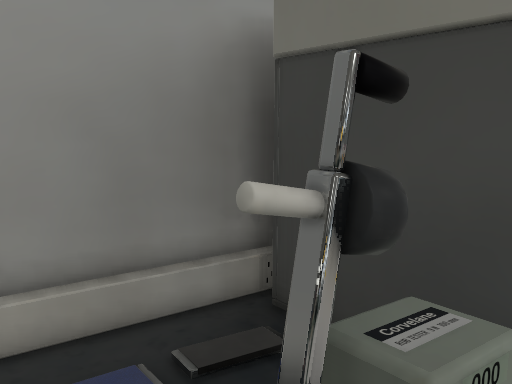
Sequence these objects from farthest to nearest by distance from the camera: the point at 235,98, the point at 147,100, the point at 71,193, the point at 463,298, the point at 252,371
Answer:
the point at 235,98 → the point at 147,100 → the point at 71,193 → the point at 252,371 → the point at 463,298

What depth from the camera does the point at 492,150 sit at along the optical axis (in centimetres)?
49.1

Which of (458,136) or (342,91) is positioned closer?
(342,91)

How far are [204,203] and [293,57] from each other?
0.282m

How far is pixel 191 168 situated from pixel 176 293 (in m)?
0.203

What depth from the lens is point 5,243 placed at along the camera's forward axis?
2.085 feet

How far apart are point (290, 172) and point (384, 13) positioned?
26.5 centimetres

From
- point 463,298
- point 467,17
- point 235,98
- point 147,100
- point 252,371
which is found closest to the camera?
point 467,17

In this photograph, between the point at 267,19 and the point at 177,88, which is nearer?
the point at 177,88

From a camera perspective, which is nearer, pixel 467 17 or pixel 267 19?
pixel 467 17

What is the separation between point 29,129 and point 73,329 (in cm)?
27.8

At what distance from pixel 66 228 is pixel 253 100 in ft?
1.256

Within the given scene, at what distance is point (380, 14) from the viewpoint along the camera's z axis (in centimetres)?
58.0

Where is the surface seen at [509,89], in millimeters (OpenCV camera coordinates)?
(249, -101, 473)

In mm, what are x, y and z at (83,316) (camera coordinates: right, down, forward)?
(-240, 173, 670)

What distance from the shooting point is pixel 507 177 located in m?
0.481

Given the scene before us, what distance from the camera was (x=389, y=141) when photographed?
0.590 meters

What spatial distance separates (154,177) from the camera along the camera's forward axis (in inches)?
29.77

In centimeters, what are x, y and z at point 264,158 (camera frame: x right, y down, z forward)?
(1.6, -6.2, 88.7)

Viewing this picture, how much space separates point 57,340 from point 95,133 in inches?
11.44

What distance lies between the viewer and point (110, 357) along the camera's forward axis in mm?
619

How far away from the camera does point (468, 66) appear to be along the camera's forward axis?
504 millimetres

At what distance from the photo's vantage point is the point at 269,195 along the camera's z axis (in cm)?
24.1
